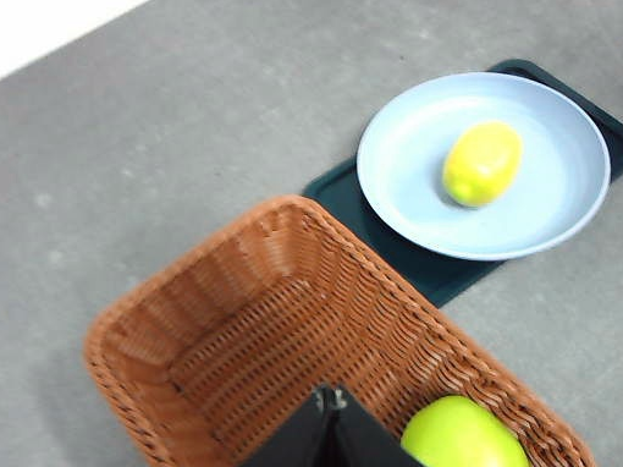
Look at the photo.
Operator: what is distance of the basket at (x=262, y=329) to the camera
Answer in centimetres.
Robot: 42.7
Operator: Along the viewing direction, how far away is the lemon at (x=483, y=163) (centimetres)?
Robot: 42.7
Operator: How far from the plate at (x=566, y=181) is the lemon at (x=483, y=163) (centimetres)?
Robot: 8.7
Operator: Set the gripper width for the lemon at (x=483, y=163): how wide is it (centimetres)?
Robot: 7.0
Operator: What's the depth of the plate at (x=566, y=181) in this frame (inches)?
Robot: 18.3
